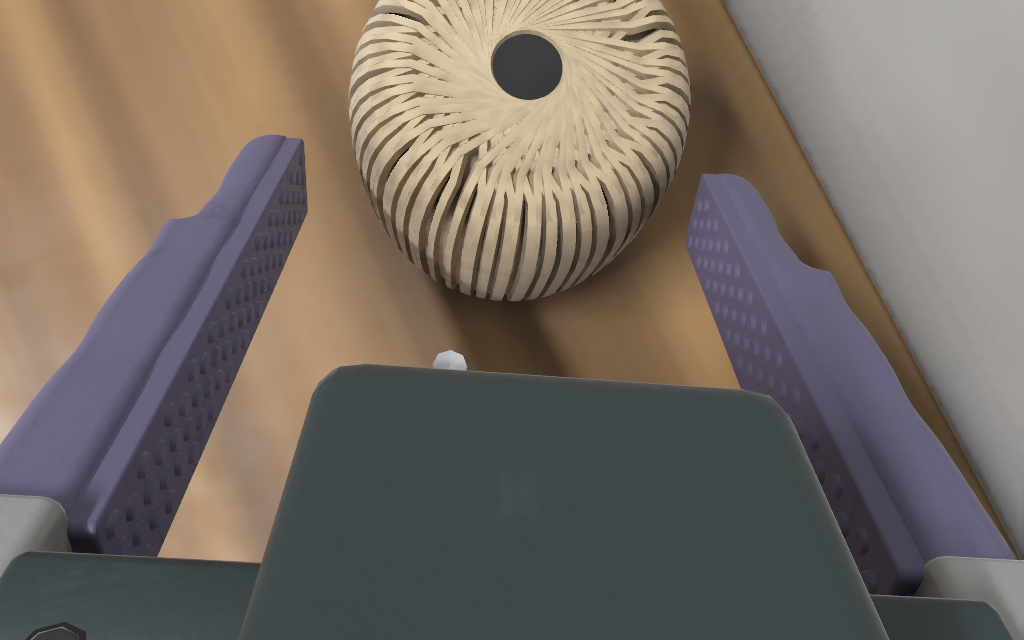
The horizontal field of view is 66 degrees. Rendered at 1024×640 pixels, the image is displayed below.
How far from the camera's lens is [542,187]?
0.502ft

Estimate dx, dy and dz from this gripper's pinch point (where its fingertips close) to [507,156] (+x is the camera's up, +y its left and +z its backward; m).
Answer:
(0.005, -0.001, 0.014)

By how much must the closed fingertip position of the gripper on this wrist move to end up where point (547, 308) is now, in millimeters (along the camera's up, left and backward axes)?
(-24, -12, -55)

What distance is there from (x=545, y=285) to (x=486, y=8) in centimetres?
6.5

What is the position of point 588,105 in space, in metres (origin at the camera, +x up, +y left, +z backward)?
(0.042, -0.015, -0.156)

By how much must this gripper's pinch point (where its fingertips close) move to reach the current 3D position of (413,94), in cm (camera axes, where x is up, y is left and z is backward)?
(1.7, 1.7, 1.3)

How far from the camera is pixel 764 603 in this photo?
3.8 centimetres

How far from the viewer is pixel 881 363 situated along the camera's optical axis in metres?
0.112

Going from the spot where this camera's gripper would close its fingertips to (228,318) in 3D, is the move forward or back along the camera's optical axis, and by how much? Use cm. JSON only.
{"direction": "back", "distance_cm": 5.0}

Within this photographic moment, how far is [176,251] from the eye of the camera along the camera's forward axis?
0.390 ft

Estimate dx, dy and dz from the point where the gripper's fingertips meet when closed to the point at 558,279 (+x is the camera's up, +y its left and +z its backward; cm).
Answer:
(-1.8, -1.3, -1.4)

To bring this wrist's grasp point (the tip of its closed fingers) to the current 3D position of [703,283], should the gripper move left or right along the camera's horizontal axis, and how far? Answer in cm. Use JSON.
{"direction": "right", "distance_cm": 3.9}

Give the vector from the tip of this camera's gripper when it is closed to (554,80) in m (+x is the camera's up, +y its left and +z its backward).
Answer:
(0.021, -0.010, 0.009)

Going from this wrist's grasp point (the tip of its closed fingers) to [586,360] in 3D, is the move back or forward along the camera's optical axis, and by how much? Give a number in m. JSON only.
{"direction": "forward", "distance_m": 0.054}

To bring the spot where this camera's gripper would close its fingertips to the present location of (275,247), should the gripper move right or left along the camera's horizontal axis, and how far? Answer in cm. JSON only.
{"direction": "left", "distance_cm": 3.9}

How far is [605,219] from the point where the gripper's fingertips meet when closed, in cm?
2.3

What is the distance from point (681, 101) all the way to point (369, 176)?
6.7cm

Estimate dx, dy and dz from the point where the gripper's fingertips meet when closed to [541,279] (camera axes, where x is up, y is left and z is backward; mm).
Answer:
(-18, -9, -11)

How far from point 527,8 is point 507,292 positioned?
0.071m

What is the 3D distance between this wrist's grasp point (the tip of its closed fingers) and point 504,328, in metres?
0.061
